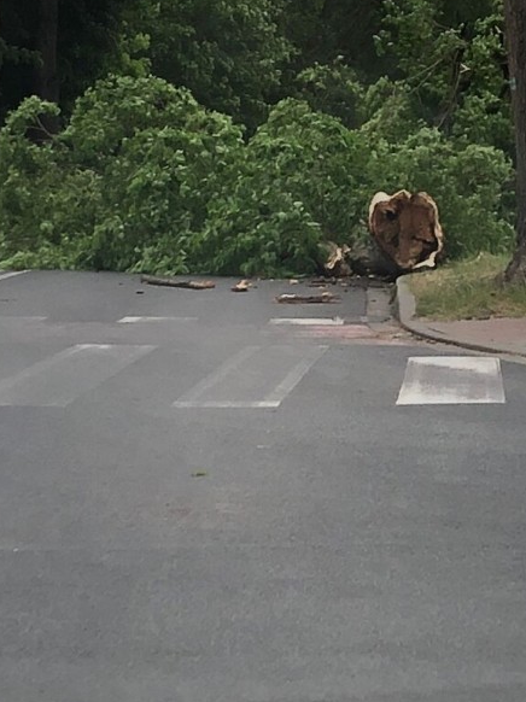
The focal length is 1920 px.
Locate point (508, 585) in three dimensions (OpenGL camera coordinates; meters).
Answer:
(0.81, -0.78, -6.39)

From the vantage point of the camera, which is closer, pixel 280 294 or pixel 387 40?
pixel 280 294

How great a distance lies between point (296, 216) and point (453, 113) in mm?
3999

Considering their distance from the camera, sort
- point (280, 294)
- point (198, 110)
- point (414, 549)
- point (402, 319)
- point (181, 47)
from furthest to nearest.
point (181, 47)
point (198, 110)
point (280, 294)
point (402, 319)
point (414, 549)

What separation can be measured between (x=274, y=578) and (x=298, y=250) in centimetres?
1306

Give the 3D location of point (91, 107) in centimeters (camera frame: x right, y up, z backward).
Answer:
(-206, 291, -2293)

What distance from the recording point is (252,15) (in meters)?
54.0

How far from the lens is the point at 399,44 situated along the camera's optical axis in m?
23.6

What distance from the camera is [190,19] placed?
54.0 meters

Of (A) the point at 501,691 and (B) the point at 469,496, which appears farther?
(B) the point at 469,496

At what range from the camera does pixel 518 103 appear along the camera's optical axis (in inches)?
650

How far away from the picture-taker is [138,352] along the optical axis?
43.9ft

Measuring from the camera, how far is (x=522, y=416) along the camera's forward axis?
33.4ft

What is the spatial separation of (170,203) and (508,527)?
45.4ft

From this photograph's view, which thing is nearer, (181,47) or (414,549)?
(414,549)

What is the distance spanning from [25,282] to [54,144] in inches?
145

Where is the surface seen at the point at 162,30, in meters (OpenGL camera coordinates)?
(-2.78, 8.82, -52.65)

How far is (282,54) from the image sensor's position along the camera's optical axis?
55.2 m

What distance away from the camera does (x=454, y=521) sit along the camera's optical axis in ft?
24.4

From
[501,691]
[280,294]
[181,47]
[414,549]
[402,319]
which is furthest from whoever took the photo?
[181,47]

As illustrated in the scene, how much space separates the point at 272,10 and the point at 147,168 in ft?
123

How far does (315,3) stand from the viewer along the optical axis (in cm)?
6145

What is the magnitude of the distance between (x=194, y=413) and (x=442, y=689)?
537cm
